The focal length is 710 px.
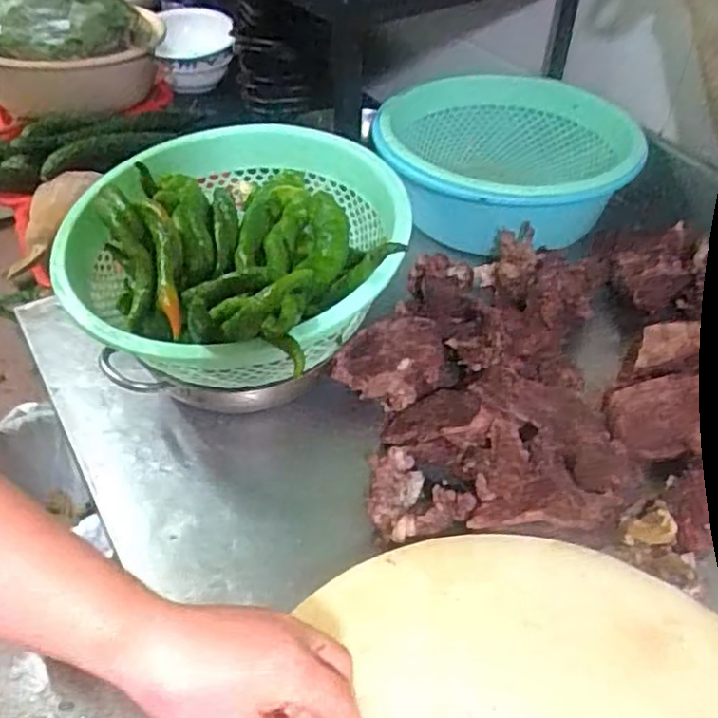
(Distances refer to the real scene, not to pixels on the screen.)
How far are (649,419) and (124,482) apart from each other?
485 mm

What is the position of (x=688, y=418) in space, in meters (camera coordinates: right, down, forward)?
(0.302, 0.054, 0.650)

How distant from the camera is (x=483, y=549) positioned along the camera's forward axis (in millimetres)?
553

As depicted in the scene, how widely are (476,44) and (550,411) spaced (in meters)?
0.883

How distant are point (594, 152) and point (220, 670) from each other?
93.4 centimetres

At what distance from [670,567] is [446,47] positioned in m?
1.014

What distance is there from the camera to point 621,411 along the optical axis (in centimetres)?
66.2

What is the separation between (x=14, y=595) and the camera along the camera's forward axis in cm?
35.1

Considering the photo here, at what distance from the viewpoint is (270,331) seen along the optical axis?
1.694 ft

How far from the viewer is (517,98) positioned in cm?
103.4

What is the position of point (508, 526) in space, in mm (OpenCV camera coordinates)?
(120, 134, 569)

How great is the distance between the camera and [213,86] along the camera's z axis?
1546 millimetres

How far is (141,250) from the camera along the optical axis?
61.8 centimetres

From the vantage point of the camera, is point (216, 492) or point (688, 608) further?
point (216, 492)

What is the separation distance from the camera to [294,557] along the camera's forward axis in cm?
59.1

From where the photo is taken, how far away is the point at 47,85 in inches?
43.68

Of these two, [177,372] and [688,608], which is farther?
[177,372]

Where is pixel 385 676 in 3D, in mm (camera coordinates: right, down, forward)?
(18, 217, 484)

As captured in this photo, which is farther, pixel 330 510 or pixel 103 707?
pixel 103 707

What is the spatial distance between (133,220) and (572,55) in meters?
0.791

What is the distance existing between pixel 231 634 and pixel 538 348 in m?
0.436

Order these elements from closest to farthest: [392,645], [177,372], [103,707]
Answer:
[392,645], [177,372], [103,707]

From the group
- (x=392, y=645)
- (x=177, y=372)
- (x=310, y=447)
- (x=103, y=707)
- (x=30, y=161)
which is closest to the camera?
(x=392, y=645)
